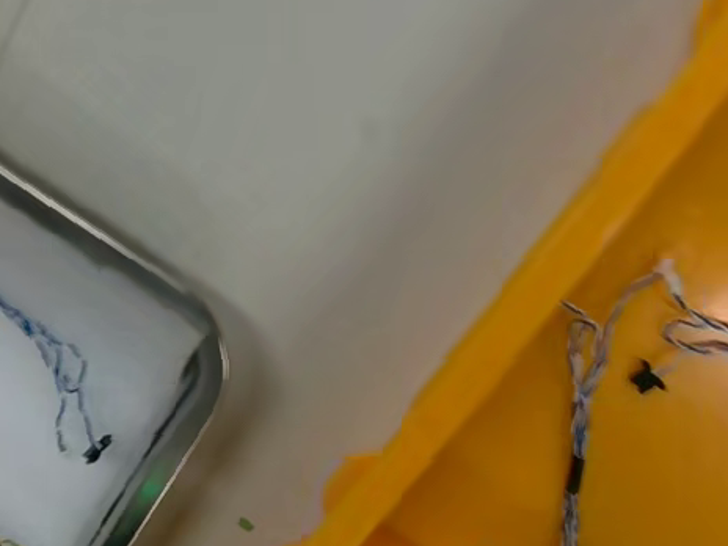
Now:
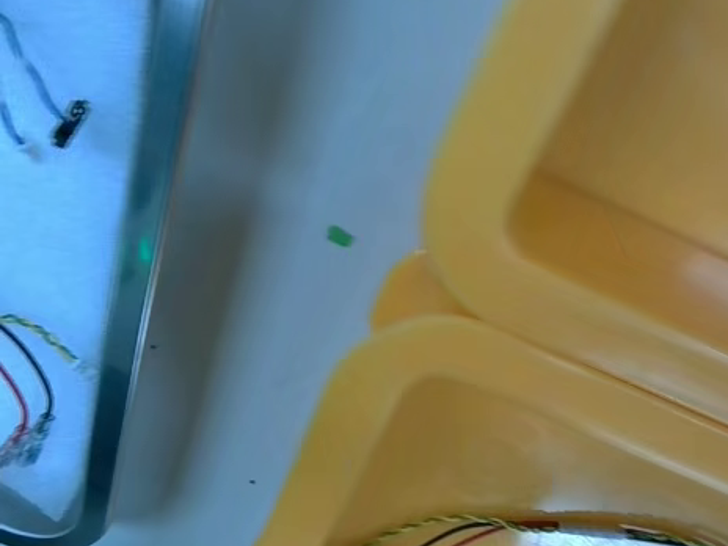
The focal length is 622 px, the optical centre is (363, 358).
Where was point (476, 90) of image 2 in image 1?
[324, 532]
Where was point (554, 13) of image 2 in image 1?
[361, 513]
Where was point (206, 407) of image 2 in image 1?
out of view
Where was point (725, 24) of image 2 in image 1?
[468, 470]
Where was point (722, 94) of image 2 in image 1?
[466, 501]
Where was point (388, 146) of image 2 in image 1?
[286, 486]
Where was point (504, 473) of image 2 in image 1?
out of view
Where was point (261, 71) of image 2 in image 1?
[220, 432]
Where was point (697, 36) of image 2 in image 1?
[455, 472]
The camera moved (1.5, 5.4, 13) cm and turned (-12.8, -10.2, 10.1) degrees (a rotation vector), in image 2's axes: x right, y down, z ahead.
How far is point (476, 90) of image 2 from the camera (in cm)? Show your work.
In image 1: (324, 532)
Lens distortion: small
Corrected for the turn = (324, 532) rotated by (12.8, 10.2, -10.1) degrees = (453, 384)
Disparity in y = 384 − 90 = 294 px
Pixels from centre = 384 − 358 = 26 px
Depth = (focal length × move down − pixels from centre × move ahead) / disparity = (622 × 5.4 − 26 × 13) / 294 = (3358.8 − 338) / 294 = 3020.8 / 294 = 10.3 cm
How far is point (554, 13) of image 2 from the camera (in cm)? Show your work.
In image 1: (361, 513)
Lens distortion: small
Corrected for the turn = (361, 513) rotated by (12.8, 10.2, -10.1) degrees = (486, 361)
Disparity in y = 361 − 13 = 348 px
Pixels from centre = 361 − 358 = 3 px
Depth = (focal length × move down − pixels from centre × move ahead) / disparity = (622 × 5.4 − 3 × 13) / 348 = (3358.8 − 39) / 348 = 3319.8 / 348 = 9.5 cm
